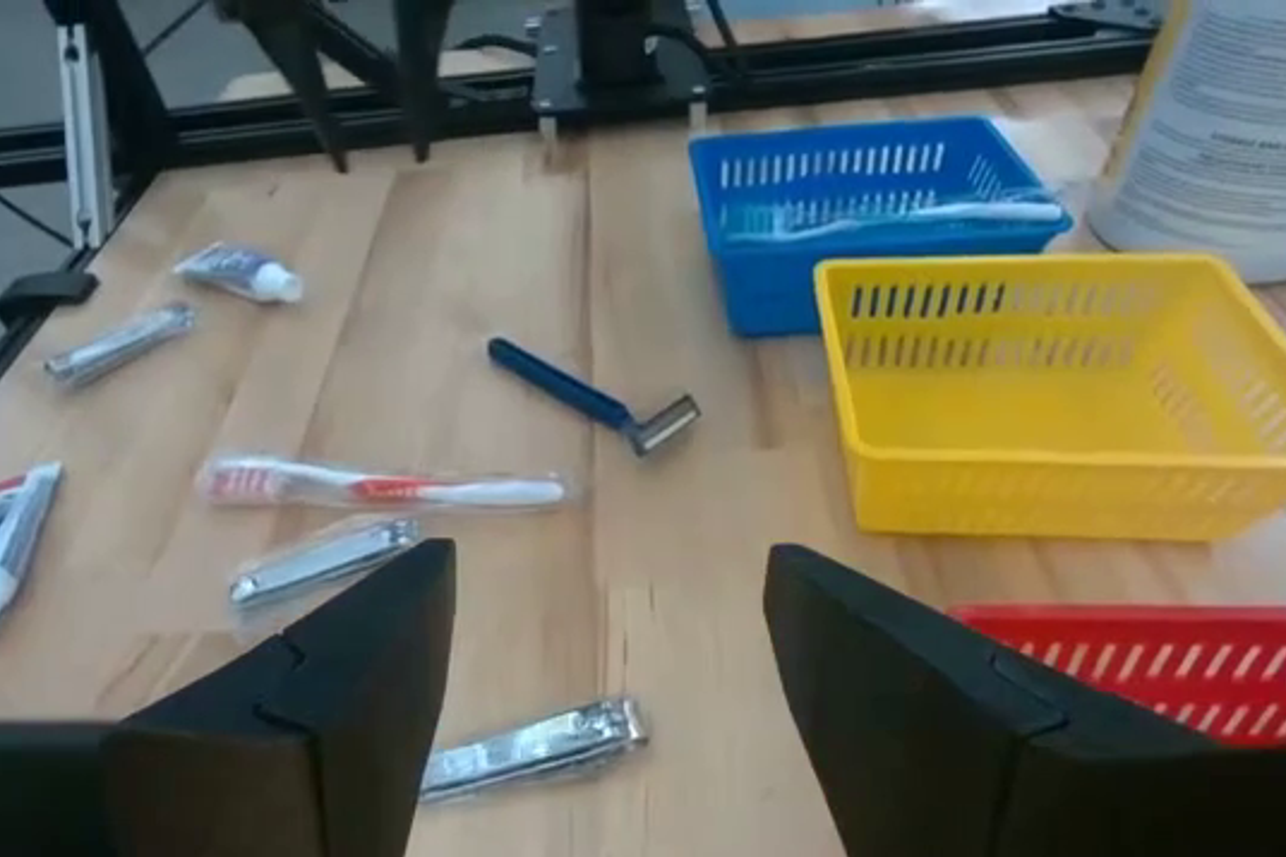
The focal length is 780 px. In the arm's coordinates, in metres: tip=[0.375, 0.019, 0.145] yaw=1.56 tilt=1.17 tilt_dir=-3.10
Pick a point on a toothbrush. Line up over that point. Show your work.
Toothbrush: at (896, 219)
Spot straight below the gripper: below the picture
Error right in the picture ≈ 0.133 m
Error up in the picture ≈ 0.255 m
Picture right, in the arm's axes = (cos(yaw), sin(yaw)) = (cos(1.56), sin(1.56)) = (0.011, 1.000)
Picture up, in the arm's axes = (-sin(yaw), cos(yaw)) = (-1.000, 0.011)
Move = error right · picture right + error up · picture up = 0.133 · (0.011, 1.000) + 0.255 · (-1.000, 0.011) = (-0.254, 0.136) m
New position = tip + move = (0.375, 0.019) + (-0.254, 0.136) = (0.121, 0.155) m
Length of the move = √((-0.254)² + 0.136²) = 0.288 m
Already lined up (within 0.02 m)? 0.288 ≥ 0.02, so no
